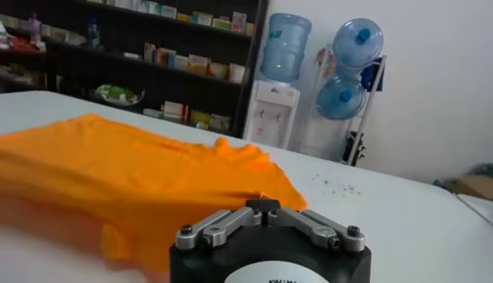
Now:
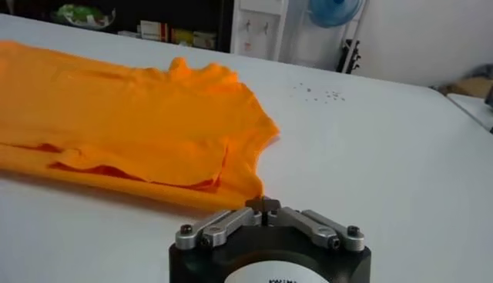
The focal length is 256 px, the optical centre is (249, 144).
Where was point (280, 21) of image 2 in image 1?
[291, 111]
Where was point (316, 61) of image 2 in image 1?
[322, 149]
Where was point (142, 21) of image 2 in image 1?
[166, 102]
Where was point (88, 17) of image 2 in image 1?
[121, 95]
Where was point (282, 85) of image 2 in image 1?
[301, 176]
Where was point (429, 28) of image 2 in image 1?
[427, 127]
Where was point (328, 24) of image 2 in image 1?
[335, 118]
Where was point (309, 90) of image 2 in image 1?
[326, 182]
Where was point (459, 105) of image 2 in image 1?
[471, 207]
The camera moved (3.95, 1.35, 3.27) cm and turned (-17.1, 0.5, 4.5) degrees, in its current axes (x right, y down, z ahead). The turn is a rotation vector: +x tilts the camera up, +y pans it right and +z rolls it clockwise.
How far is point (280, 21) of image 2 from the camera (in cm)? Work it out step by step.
Match in image 1: (291, 111)
Lens distortion: small
Without the rotation = (291, 111) rotated by (17.1, -0.5, -4.5) degrees = (286, 24)
Disparity in x = 286 - 280 = 6 px, too small to triangulate
Depth: about 141.2 cm
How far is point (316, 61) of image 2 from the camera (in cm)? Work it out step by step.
Match in image 1: (322, 149)
Lens distortion: small
Without the rotation = (322, 149) rotated by (17.1, -0.5, -4.5) degrees = (320, 65)
Disparity in x = 320 - 316 = 4 px, too small to triangulate
Depth: about 184.3 cm
